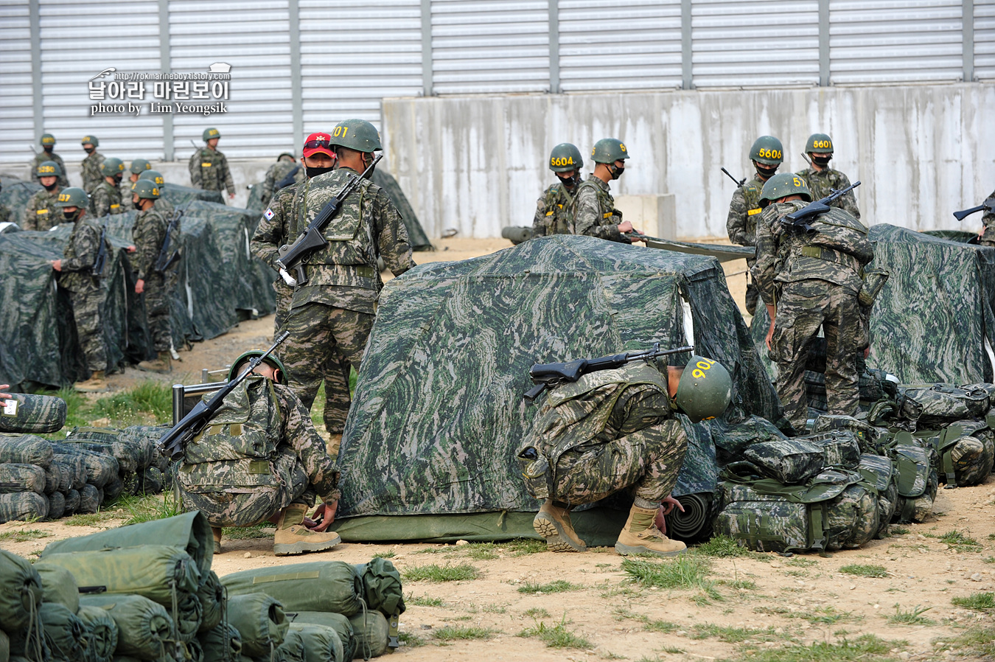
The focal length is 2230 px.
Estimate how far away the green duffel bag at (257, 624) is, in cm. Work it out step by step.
Edges: (258, 592), (257, 657)
Actual size ≈ 20.1 cm
Apparent size = √((258 − 257)² + (657 − 592)²) = 65 px
Distance from the camera = focal length × actual size ÷ apparent size = 2230 × 20.1 ÷ 65 = 689.6 cm
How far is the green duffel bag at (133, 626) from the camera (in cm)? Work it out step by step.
Edges: (80, 605), (162, 606)
Actual size ≈ 22.2 cm
Apparent size = √((162 − 80)² + (606 − 605)²) = 82 px
Distance from the camera = focal length × actual size ÷ apparent size = 2230 × 22.2 ÷ 82 = 603.7 cm
